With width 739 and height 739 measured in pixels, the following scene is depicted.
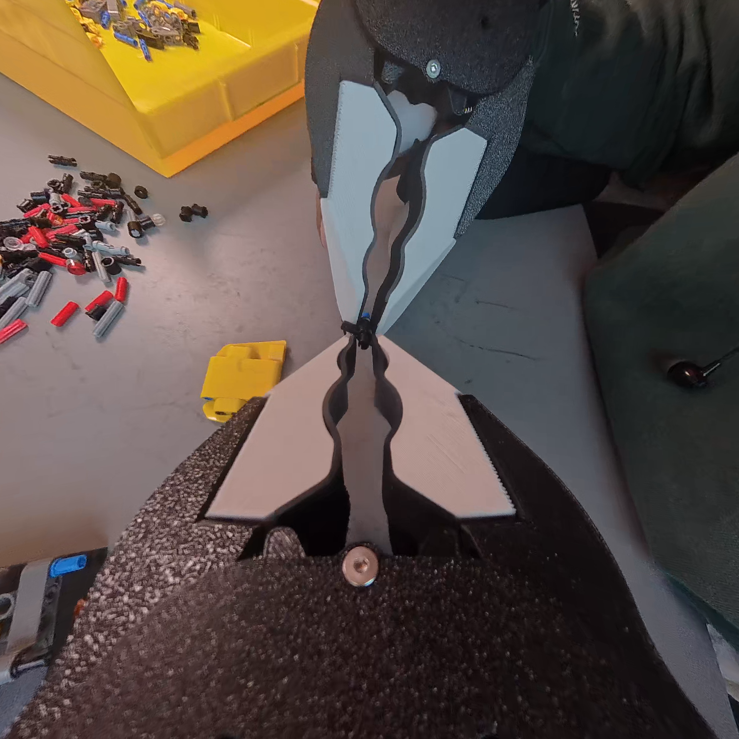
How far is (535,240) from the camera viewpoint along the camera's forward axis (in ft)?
0.822

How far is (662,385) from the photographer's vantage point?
161mm

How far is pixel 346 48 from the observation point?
0.113 metres

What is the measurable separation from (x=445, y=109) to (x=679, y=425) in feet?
0.596

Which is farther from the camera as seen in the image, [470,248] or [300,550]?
[470,248]

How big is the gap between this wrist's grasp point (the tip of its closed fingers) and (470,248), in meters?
0.141

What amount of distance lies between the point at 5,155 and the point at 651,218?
517 millimetres

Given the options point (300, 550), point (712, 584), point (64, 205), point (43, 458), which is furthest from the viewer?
point (64, 205)

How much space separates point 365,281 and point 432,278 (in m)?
0.095

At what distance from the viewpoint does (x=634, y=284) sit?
187mm

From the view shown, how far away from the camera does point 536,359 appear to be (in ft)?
0.672

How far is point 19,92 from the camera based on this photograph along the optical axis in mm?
250

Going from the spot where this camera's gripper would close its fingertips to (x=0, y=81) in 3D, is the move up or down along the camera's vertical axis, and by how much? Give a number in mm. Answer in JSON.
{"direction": "up", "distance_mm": 220}

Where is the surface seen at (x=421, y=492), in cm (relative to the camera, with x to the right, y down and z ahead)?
(1.1, 2.7, 6.8)

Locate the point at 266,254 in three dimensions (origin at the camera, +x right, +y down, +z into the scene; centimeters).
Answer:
(-7.2, -8.0, 21.5)

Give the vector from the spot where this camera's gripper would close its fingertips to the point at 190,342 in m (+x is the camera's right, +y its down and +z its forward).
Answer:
(-0.105, -0.002, 0.030)

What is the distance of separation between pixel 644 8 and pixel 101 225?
38.5 cm

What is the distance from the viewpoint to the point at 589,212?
0.272m

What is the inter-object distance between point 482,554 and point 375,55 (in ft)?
0.549

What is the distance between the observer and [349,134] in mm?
123

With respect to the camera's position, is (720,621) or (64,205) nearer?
(720,621)

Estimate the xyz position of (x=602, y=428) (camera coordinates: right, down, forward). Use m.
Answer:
(0.143, 0.036, 0.190)

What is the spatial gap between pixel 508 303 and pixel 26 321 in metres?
0.297

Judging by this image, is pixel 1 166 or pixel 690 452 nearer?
pixel 690 452

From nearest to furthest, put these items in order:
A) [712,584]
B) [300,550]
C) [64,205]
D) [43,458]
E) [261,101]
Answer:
[300,550], [712,584], [43,458], [64,205], [261,101]

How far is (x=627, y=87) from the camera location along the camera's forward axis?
0.222 meters

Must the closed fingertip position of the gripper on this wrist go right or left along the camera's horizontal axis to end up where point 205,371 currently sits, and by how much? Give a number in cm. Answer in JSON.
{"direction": "left", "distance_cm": 9.3}
